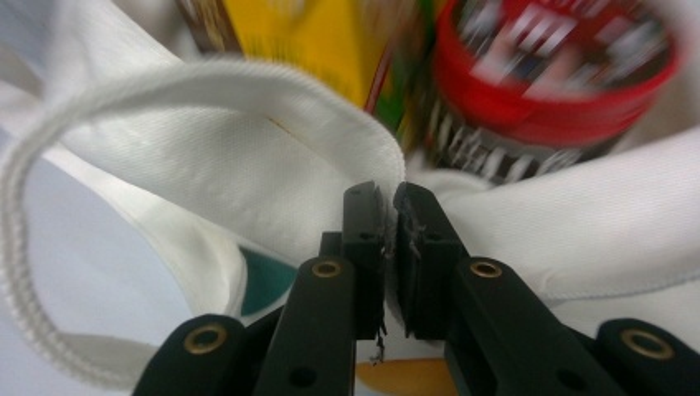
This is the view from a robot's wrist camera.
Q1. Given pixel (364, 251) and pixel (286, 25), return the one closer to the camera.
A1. pixel (364, 251)

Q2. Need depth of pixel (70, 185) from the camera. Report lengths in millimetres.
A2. approximately 192 mm

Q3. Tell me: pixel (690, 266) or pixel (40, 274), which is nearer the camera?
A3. pixel (690, 266)

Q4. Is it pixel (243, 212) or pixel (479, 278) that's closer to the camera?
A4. pixel (479, 278)

